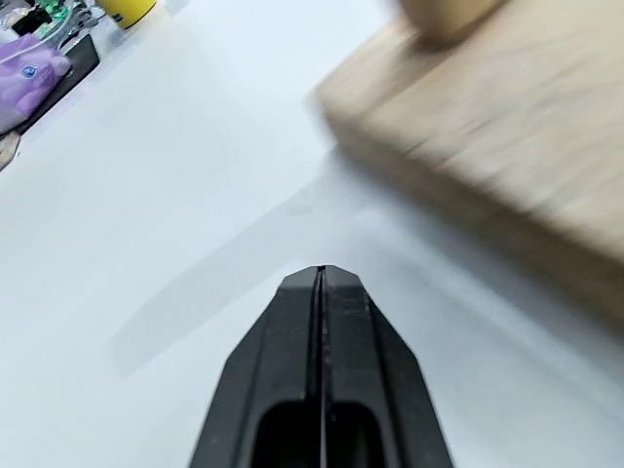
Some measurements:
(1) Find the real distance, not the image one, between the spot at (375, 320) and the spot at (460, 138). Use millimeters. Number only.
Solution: 53
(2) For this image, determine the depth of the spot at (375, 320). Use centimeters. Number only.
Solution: 7.2
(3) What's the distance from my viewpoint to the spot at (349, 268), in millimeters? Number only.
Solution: 89
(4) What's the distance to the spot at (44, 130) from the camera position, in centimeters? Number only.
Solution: 30.6
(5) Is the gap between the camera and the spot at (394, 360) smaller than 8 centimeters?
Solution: Yes
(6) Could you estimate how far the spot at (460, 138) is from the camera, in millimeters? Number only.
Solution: 79
